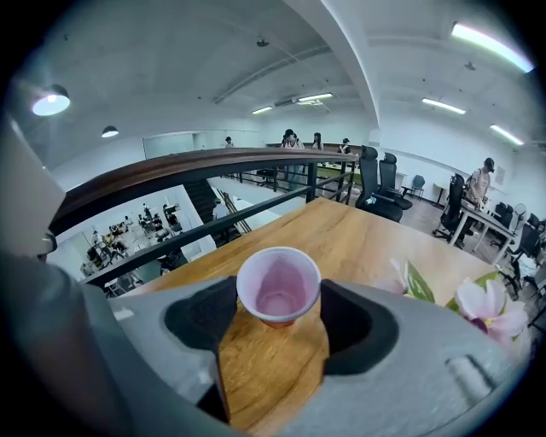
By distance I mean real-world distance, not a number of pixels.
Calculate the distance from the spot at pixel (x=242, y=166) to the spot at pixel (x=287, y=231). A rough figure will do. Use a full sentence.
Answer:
Between the spot at pixel (x=242, y=166) and the spot at pixel (x=287, y=231), the distance is 26 centimetres.
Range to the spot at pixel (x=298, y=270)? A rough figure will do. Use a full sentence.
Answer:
Relative to the camera, the spot at pixel (x=298, y=270) sits at a depth of 11 centimetres.
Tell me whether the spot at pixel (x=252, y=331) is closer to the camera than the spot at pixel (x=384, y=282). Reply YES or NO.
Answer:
YES.
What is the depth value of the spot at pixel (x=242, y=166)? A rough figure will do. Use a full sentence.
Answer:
The distance between the lens and the spot at pixel (x=242, y=166) is 41 centimetres.
